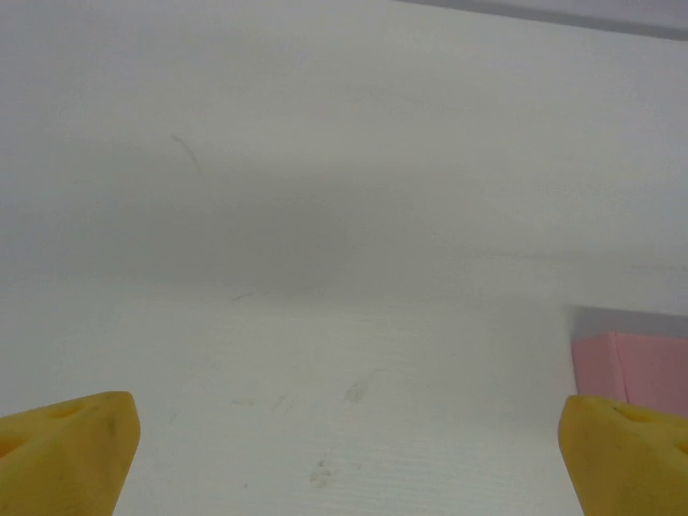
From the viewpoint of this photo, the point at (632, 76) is 422 mm away.
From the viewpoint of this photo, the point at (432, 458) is 266 mm away.
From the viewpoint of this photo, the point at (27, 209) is 303 mm away.
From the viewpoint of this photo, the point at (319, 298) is 299 mm away.
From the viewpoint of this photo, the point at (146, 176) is 323 mm away.
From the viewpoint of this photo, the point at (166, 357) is 273 mm away.
